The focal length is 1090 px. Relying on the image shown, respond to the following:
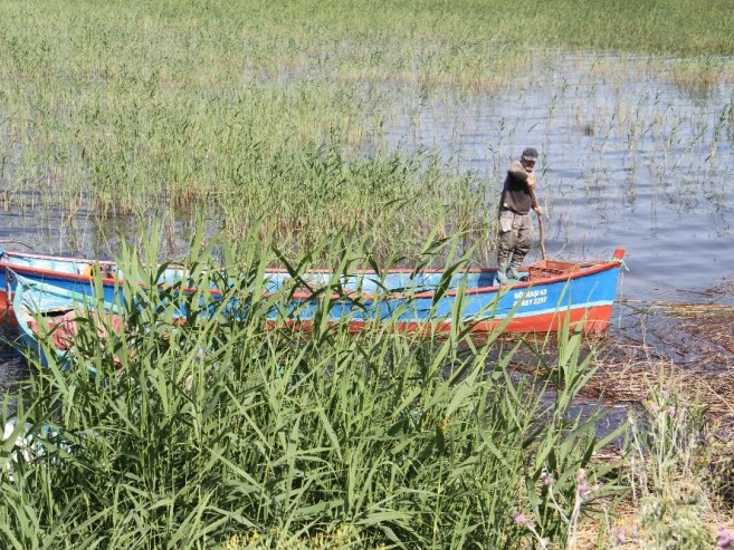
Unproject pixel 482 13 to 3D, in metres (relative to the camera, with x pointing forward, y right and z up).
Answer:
(34.53, 3.64, 8.27)

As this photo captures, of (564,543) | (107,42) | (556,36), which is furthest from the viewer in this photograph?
(556,36)

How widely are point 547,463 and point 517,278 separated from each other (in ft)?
20.0

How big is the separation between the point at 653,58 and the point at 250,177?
61.6 feet

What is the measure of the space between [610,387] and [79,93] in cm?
1333

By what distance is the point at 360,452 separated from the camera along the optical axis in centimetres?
498

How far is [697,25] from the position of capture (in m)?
33.3

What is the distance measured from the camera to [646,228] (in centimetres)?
1603

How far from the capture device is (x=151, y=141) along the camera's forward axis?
625 inches

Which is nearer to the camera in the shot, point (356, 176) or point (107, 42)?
point (356, 176)

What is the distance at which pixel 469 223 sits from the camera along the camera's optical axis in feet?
45.3

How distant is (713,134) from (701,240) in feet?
19.8

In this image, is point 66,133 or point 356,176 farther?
point 66,133

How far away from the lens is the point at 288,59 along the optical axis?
26219mm

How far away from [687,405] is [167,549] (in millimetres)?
2721

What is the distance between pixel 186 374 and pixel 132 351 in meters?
0.36

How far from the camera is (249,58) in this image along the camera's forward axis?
1023 inches

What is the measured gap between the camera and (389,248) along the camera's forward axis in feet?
42.7

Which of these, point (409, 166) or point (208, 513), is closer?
point (208, 513)

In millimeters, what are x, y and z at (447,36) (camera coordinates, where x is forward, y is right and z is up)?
(30615, 2256, 6706)

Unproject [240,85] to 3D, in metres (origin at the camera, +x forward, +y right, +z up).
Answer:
(22.52, -2.61, 3.93)

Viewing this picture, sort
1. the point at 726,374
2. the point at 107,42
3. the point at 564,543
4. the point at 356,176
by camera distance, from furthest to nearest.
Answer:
the point at 107,42
the point at 356,176
the point at 726,374
the point at 564,543

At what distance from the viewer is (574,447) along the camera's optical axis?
531 centimetres
